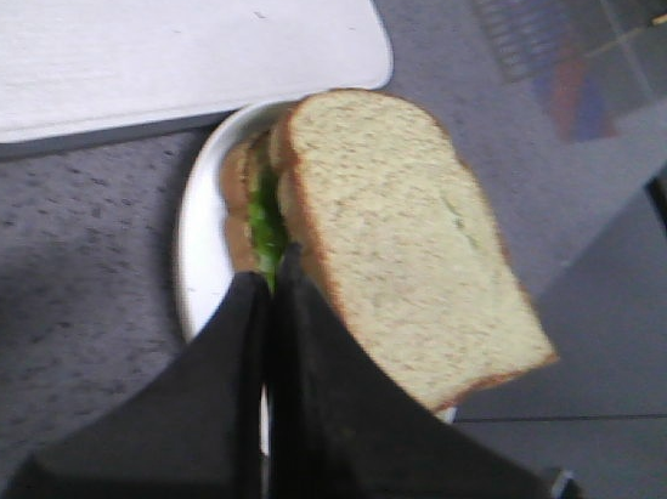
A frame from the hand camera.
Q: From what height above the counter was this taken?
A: 21.3 cm
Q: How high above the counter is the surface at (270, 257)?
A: 2.3 cm
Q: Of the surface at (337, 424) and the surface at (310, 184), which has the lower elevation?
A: the surface at (310, 184)
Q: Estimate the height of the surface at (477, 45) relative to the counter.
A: 0.0 cm
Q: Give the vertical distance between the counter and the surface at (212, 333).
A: 13.3 cm
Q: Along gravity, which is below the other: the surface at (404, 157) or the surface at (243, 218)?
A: the surface at (243, 218)
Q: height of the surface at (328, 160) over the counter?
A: 5.4 cm
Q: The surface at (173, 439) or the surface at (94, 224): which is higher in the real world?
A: the surface at (173, 439)
